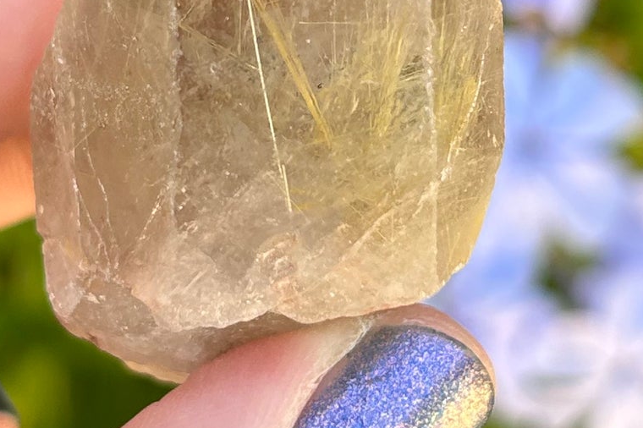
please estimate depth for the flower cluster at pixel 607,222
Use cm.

26.0

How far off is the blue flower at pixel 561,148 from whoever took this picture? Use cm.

25.9

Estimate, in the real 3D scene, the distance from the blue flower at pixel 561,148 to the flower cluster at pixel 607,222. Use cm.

1.1

